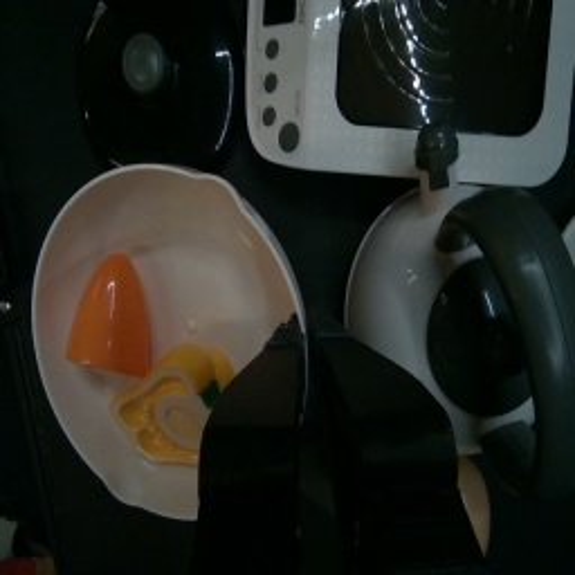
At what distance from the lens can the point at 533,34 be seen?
19.3 centimetres

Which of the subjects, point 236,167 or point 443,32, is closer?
point 443,32

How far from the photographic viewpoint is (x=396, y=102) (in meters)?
0.199

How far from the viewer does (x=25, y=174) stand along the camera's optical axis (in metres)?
0.239

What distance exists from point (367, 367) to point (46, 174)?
24.7cm

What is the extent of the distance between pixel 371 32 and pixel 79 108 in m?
0.190

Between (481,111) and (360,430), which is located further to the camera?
(481,111)

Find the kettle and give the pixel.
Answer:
(414, 272)

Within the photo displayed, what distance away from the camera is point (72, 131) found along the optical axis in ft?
0.776

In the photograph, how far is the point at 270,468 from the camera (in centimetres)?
7.0

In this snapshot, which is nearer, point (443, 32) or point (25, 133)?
point (443, 32)

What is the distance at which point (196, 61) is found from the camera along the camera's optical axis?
22.5cm

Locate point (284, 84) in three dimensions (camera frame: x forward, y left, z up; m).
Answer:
(0.208, 0.003, 0.089)

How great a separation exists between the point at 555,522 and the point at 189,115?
309mm

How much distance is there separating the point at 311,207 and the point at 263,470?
175 mm

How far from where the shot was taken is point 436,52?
0.197 m

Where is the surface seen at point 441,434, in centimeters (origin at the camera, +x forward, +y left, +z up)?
(7.2, -3.1, -2.3)

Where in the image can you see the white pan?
(113, 227)

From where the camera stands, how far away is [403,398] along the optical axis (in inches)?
3.14

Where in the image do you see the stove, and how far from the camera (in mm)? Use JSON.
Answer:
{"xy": [439, 70], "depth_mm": 197}
